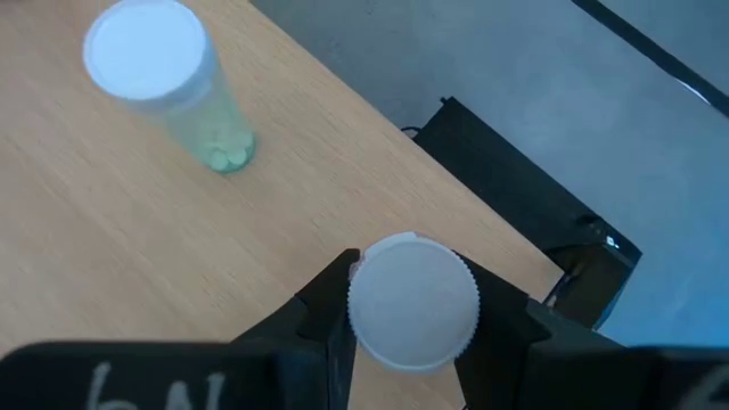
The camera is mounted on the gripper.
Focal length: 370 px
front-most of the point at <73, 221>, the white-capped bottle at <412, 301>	the white-capped bottle at <412, 301>
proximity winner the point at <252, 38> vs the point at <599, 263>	the point at <599, 263>
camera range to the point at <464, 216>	14.0 centimetres
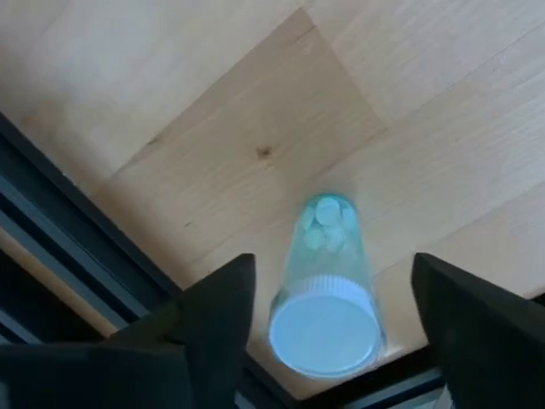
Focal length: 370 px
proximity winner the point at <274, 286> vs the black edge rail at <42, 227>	the black edge rail at <42, 227>
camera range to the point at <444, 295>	7.9 centimetres
